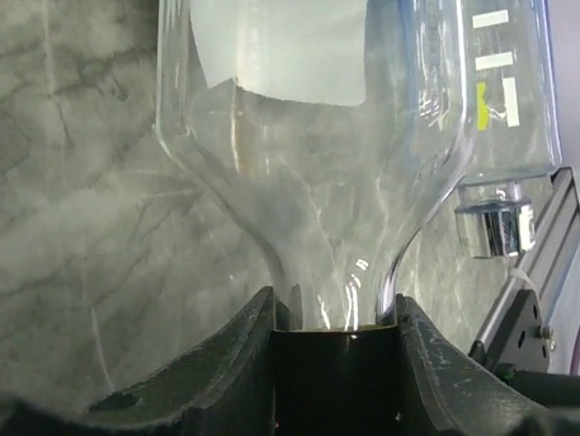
Report the depth difference of the spot at pixel (x=169, y=245) with respect to the spot at pixel (x=109, y=407). (in metres) Number only. Answer: 0.087
Report the depth difference of the spot at pixel (x=489, y=94) with respect to the wine bottle @ (x=319, y=108). (in metres) Number only. Answer: 0.093
Report the depth difference of the spot at pixel (x=507, y=319) with respect to the spot at pixel (x=81, y=83). (in metres) Number only. Answer: 0.198
The spot at pixel (x=306, y=370) — depth? (in metres) Number only. Answer: 0.112
